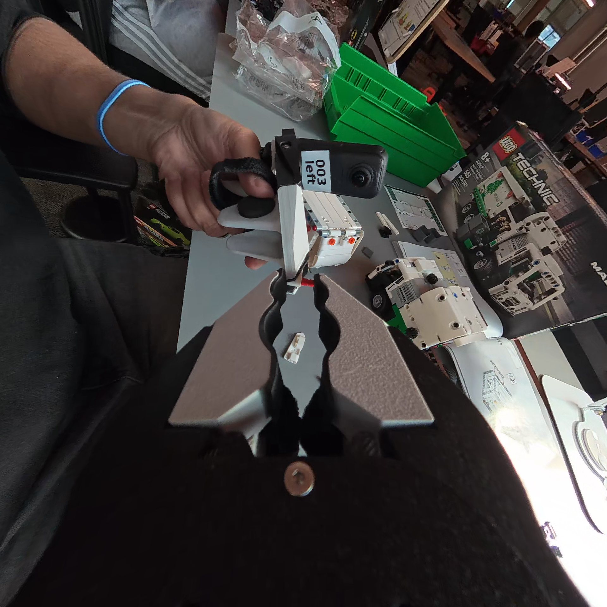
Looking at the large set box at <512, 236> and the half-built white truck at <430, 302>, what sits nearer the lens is the half-built white truck.
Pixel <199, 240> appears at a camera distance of 28.8 centimetres.
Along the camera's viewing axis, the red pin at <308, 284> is 15.3 centimetres out.
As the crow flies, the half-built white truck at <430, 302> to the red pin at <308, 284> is 18.9 centimetres.
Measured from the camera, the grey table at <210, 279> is 27.3 centimetres away.
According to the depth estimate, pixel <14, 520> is 20.7 centimetres from the camera.
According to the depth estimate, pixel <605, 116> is 344.3 centimetres from the camera.
